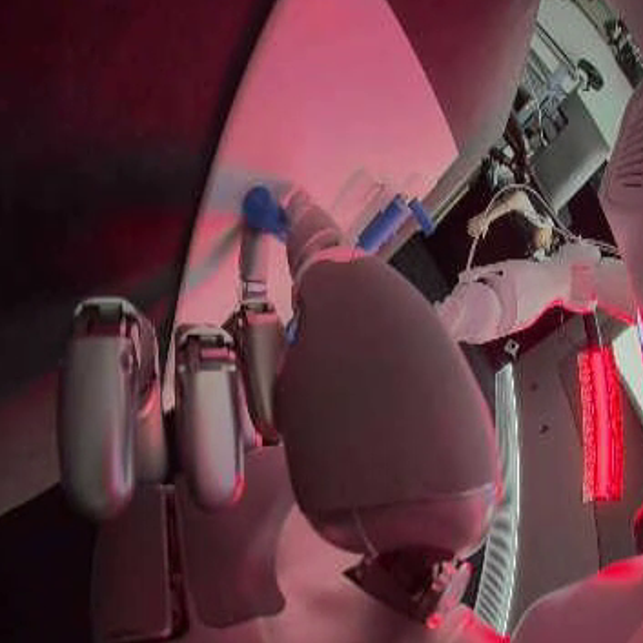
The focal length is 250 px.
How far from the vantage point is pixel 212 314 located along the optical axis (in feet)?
0.543

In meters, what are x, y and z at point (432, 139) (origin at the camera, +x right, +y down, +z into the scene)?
(0.113, -0.141, 0.202)

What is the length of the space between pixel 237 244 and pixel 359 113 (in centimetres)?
8.6

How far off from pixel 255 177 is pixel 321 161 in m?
0.041

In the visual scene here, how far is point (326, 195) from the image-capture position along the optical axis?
0.152 metres

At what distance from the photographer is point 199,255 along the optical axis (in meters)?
0.108

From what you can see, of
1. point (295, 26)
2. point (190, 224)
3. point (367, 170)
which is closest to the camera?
point (295, 26)

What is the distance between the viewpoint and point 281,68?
2.45 inches

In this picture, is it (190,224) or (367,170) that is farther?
(367,170)

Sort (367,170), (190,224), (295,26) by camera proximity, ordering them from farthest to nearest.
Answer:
(367,170)
(190,224)
(295,26)

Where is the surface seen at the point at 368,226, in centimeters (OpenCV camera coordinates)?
(4.2, -6.5, 20.4)

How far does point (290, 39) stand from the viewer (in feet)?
0.182

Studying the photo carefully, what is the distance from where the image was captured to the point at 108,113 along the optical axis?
0.037 meters

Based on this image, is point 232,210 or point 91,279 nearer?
point 91,279

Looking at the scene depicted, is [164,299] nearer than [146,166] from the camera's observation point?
No

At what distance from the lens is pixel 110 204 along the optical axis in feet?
0.185

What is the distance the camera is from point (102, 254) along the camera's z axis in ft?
0.218

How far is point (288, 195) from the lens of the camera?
123 mm

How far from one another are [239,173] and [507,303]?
46.8 cm

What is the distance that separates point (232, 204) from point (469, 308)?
0.408 metres

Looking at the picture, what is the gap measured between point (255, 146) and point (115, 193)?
0.053 metres

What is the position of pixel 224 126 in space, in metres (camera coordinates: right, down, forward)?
(-0.032, -0.053, 0.068)

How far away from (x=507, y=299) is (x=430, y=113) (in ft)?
1.131
